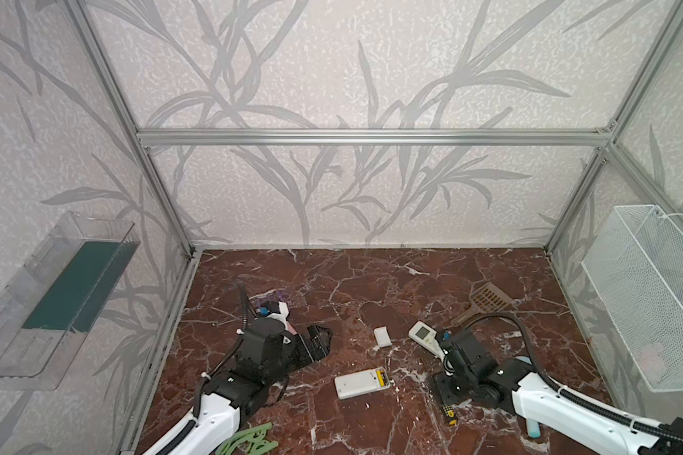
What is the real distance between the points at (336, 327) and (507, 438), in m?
0.495
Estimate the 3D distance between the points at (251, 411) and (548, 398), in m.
0.444
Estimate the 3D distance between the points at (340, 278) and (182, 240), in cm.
54.2
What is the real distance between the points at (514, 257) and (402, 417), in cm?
66.2
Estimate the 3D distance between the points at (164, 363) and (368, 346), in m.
0.535
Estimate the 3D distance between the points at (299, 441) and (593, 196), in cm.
103.2
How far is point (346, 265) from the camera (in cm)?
120.9
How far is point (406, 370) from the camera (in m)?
0.970
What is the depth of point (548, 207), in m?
1.185
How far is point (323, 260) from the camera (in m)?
1.216
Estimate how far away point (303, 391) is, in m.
0.938
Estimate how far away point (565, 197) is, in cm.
115.5
